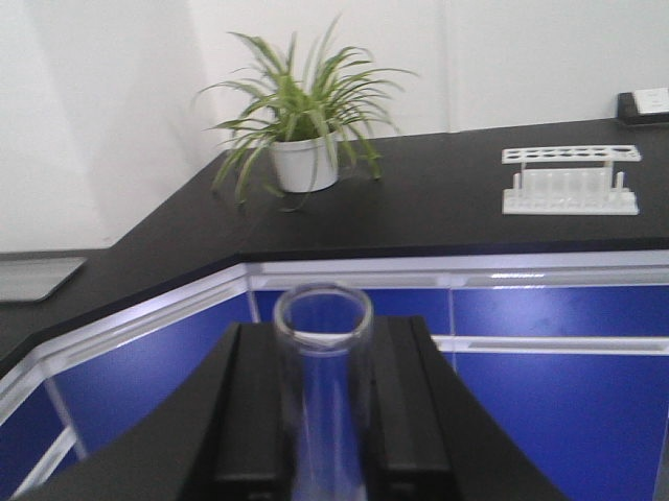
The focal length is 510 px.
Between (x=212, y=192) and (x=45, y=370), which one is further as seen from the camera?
(x=212, y=192)

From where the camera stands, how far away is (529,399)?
3.321ft

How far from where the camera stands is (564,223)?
0.89m

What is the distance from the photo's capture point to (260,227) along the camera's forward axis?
1.05 meters

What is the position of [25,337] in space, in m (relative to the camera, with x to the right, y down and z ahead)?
(-0.453, 0.165, 0.786)

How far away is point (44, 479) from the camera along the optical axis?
823 mm

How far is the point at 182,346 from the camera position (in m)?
0.97

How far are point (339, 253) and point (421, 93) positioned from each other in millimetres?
748

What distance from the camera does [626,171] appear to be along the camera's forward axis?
3.484 feet

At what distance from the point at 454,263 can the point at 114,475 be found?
872 mm

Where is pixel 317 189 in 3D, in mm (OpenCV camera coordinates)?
(-18, -91, 1194)

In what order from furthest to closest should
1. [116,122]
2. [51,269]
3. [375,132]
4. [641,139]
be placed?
[375,132]
[641,139]
[116,122]
[51,269]

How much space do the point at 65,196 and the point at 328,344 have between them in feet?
3.43

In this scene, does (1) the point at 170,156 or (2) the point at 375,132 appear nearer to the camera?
(1) the point at 170,156

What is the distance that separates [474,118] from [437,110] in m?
0.11

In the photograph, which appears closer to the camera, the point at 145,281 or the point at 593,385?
the point at 145,281

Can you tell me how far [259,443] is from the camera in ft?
0.26

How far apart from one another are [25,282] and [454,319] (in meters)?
0.78

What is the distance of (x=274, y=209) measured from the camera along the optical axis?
1.12 meters

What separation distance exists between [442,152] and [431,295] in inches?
19.93

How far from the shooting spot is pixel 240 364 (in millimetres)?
100

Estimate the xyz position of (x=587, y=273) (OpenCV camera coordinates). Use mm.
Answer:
(442, 76, 876)

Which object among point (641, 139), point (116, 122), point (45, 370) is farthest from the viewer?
point (641, 139)
